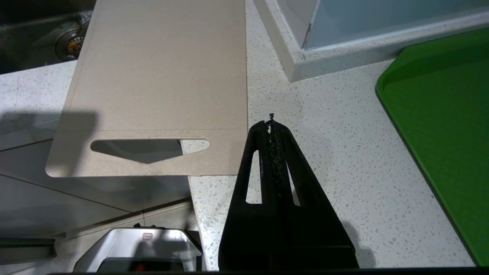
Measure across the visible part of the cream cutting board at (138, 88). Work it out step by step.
Actual size ≈ 25.1 cm
Endpoints: (69, 88), (246, 88)
Apparent size = 246 - 69 = 177 px
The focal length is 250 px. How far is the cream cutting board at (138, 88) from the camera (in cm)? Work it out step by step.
Depth = focal length · actual size / apparent size = 250 · 25.1 / 177 = 35.5 cm
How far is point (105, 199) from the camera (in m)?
0.782
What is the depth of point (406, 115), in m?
0.343
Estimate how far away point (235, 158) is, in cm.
31.0
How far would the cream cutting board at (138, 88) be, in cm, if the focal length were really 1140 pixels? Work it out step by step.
Depth = focal length · actual size / apparent size = 1140 · 25.1 / 177 = 161.7 cm
